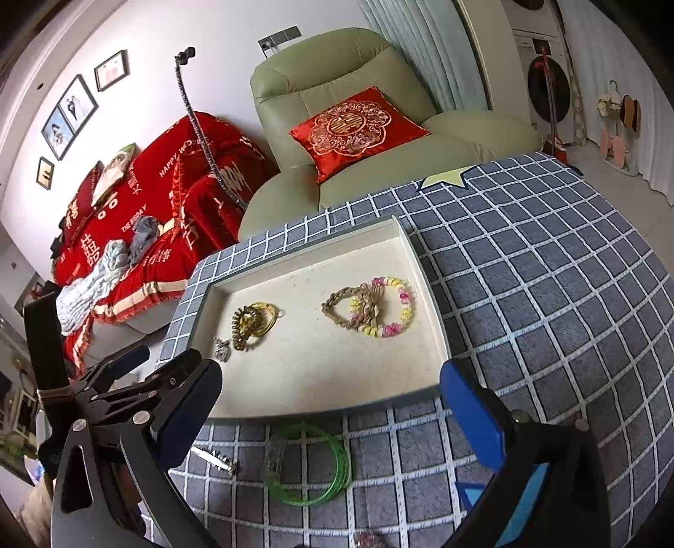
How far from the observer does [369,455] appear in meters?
0.170

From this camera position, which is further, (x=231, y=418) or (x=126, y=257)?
(x=126, y=257)

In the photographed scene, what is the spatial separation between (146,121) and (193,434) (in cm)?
201.2

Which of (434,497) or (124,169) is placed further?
(124,169)

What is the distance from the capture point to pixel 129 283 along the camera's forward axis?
3.448ft

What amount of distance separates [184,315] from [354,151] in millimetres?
684

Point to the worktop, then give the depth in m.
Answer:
(547, 295), 0.182 m

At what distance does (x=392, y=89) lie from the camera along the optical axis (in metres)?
0.867

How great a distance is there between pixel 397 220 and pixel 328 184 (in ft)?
1.743

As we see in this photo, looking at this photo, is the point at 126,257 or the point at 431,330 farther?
the point at 126,257

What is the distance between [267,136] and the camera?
1.065 metres

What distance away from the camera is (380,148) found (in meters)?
0.730

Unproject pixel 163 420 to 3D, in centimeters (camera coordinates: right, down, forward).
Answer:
(-5.3, 4.2, 6.2)

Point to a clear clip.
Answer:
[274,457]

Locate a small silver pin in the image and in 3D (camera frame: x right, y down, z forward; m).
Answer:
[215,459], at (-0.120, 0.179, 0.207)

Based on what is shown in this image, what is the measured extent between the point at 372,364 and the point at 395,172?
562 millimetres

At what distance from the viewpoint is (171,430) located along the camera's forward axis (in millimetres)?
63

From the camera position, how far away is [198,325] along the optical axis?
1.057 feet

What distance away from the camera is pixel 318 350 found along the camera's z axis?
251 mm

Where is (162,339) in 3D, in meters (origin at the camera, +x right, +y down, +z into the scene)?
(-1.074, 0.333, 1.389)
